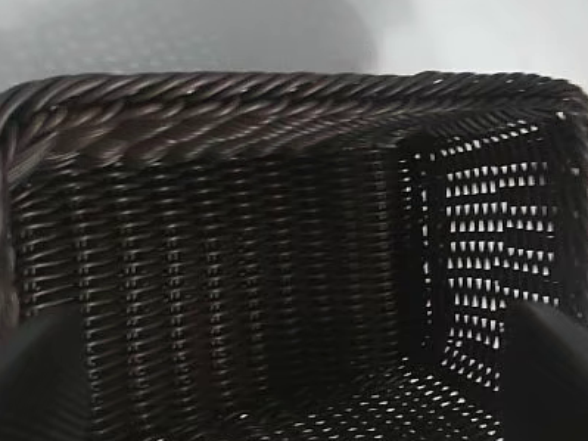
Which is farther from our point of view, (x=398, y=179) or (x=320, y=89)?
(x=398, y=179)

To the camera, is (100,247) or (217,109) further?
(100,247)

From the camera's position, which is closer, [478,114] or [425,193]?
[478,114]

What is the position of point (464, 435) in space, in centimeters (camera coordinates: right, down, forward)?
(8.1, 10.1, 36.6)

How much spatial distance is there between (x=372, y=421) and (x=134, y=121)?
0.207 m

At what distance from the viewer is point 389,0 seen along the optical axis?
42.8 centimetres

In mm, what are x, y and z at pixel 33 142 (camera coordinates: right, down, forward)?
(-72, -22, 211)

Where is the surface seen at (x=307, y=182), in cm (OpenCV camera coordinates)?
(0.7, -1.9, 38.2)

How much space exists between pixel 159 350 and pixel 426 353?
0.157 m

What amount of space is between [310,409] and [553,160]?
0.167 metres

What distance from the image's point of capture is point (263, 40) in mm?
383

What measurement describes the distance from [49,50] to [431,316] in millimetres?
241

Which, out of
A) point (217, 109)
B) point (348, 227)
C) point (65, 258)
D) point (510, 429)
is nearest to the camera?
point (510, 429)

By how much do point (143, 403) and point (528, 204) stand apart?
8.00 inches

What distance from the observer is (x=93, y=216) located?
0.322 meters

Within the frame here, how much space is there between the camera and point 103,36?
1.101 feet

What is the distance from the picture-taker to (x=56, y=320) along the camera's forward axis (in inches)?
4.24

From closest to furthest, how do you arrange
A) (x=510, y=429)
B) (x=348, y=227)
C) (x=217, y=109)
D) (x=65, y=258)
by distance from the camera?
1. (x=510, y=429)
2. (x=217, y=109)
3. (x=65, y=258)
4. (x=348, y=227)

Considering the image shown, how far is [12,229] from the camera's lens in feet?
0.996

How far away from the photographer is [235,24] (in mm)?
373

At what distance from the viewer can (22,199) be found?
0.305 m

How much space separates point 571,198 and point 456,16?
0.504 feet

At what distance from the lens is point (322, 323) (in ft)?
1.275
